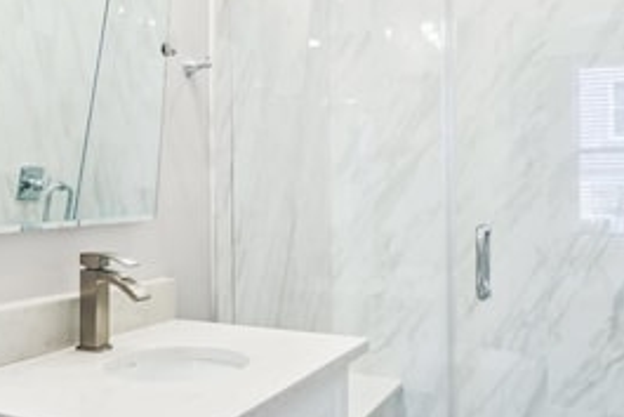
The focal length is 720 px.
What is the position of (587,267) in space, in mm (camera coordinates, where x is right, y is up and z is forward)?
(801, -173, 2470)

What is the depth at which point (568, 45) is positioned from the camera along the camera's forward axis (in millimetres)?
2403

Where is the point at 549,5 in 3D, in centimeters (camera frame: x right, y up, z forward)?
(71, 64, 247)

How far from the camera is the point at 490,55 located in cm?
244

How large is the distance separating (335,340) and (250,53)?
1.04 meters

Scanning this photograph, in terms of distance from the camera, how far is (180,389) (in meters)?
1.13

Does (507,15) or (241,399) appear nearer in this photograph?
(241,399)

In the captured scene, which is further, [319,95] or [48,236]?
[319,95]

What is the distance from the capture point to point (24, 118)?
1.29 meters

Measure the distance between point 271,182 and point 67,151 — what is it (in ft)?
3.30

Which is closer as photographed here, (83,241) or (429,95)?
(83,241)

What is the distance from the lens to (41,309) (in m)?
1.32

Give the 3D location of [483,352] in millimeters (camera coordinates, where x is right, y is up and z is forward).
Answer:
(503, -443, 2456)

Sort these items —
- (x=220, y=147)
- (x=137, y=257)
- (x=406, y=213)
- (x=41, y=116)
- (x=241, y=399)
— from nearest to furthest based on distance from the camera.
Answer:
(x=241, y=399), (x=41, y=116), (x=137, y=257), (x=220, y=147), (x=406, y=213)

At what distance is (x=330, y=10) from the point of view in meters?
2.59

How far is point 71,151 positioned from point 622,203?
1.68m

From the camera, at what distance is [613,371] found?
8.10 feet

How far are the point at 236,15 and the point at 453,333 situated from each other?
3.89ft

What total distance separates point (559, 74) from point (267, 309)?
3.74 ft

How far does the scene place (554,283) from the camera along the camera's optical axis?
2498mm

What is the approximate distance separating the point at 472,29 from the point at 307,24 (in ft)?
1.72

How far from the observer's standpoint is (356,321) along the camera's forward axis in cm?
257

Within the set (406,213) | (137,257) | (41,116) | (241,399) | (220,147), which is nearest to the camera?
(241,399)
